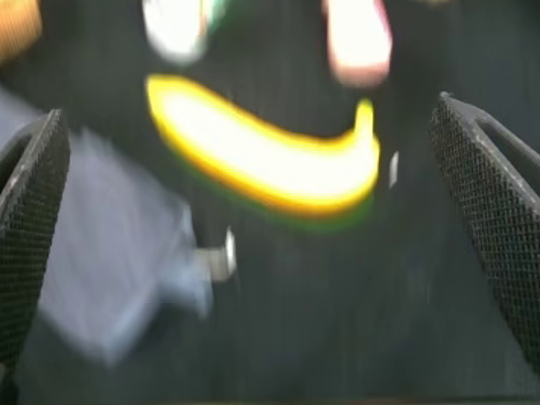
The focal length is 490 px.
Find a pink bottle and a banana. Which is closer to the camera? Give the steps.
Pink bottle: at (359, 32), depth ≈ 41.4 cm
Banana: at (308, 175), depth ≈ 33.5 cm
Comparison: 33.5 < 41.4
Answer: banana
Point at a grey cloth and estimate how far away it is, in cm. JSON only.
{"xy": [122, 267], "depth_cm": 24.7}
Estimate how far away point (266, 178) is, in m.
0.331
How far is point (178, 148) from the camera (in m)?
0.341
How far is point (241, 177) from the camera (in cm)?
33.5
